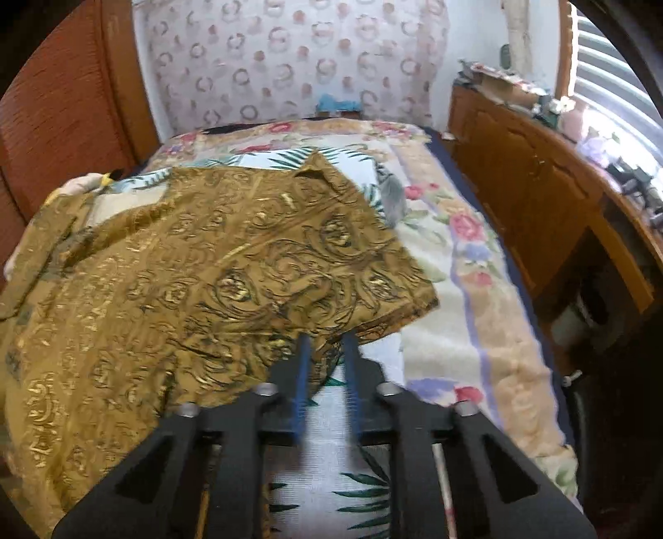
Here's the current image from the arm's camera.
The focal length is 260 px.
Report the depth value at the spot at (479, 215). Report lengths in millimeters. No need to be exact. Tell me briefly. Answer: The spot at (479, 215) appears at a camera distance of 647mm.
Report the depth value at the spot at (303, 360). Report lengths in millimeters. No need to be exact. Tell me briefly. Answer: The spot at (303, 360) appears at a camera distance of 96mm.
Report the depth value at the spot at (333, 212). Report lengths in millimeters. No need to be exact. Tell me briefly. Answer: The spot at (333, 212) appears at a camera distance of 168mm.
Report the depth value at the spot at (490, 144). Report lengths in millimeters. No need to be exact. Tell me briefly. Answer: The spot at (490, 144) appears at a camera distance of 1141mm.
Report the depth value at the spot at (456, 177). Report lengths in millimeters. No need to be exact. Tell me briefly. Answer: The spot at (456, 177) appears at a camera distance of 798mm.
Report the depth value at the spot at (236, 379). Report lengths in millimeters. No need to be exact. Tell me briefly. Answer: The spot at (236, 379) appears at a camera distance of 106mm.
